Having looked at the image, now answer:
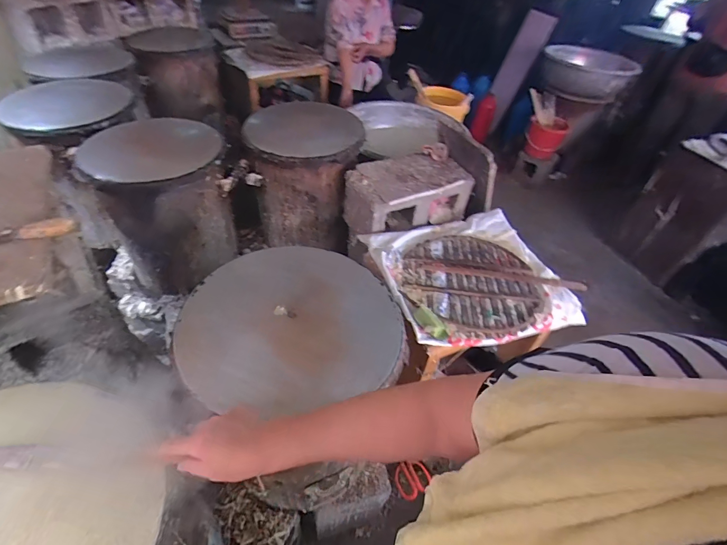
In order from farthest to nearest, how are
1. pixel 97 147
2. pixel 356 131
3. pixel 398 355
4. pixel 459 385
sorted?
pixel 356 131, pixel 97 147, pixel 398 355, pixel 459 385

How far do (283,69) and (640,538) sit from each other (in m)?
2.313

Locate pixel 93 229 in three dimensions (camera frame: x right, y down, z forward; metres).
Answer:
(-1.012, -0.162, 1.374)

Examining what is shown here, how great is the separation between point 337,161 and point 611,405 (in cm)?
104.1

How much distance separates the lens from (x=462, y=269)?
1021mm

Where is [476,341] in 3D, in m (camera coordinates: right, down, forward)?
(0.265, 0.163, 0.860)

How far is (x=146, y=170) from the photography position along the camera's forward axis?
3.393 ft

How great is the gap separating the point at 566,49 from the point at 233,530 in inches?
115.11

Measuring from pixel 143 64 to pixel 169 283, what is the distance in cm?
111.2

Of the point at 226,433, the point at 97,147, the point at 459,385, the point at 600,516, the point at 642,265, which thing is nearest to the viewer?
the point at 600,516

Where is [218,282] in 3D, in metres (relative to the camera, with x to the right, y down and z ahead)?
(-0.268, 0.018, 0.677)

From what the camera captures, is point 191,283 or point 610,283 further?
point 610,283

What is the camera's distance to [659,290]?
6.219 ft

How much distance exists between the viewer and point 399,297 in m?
0.933

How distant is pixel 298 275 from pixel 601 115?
2.458 meters

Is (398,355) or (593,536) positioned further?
(398,355)

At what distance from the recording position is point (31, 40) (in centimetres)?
158.8

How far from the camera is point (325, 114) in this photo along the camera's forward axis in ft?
4.042

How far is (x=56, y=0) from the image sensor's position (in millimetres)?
1592

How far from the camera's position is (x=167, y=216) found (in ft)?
3.489

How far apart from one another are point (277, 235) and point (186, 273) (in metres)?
0.330

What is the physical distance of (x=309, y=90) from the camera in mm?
2238

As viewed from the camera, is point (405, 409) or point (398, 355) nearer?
point (405, 409)
